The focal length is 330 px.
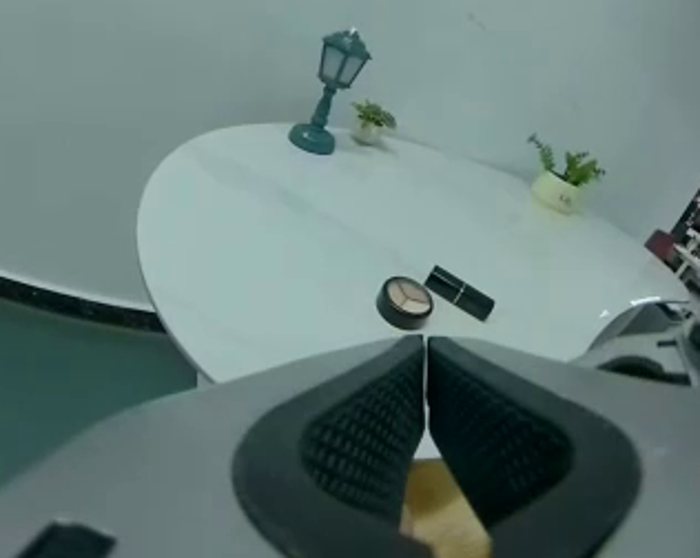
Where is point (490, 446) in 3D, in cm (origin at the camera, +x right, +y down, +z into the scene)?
(3.3, 4.4, 8.0)

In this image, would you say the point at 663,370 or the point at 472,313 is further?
the point at 472,313

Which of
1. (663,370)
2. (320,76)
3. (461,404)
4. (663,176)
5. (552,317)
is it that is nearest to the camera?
(461,404)

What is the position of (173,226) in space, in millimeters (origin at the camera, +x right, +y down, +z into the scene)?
(-155, -38, 288)

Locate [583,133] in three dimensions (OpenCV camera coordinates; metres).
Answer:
(0.735, -0.426, 0.816)

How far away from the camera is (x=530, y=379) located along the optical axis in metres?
0.076

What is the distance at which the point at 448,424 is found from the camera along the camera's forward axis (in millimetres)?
101

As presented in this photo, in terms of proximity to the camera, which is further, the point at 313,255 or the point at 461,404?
the point at 313,255

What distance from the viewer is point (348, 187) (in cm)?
45.7

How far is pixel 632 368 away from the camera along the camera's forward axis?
0.176m

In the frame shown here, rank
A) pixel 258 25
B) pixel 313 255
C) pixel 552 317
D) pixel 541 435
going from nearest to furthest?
pixel 541 435
pixel 313 255
pixel 552 317
pixel 258 25

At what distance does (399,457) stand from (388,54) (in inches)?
27.57

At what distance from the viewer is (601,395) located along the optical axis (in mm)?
63

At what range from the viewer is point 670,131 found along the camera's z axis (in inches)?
35.47

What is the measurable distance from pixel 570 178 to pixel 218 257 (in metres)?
0.834

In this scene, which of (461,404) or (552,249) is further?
(552,249)

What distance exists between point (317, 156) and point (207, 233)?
25.5 centimetres

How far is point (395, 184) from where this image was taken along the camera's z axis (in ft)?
1.701

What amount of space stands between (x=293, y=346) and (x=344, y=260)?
0.115m

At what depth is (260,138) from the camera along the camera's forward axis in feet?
1.536

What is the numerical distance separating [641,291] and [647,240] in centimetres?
141.4

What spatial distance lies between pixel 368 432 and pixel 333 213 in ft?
1.082

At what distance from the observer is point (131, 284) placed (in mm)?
885
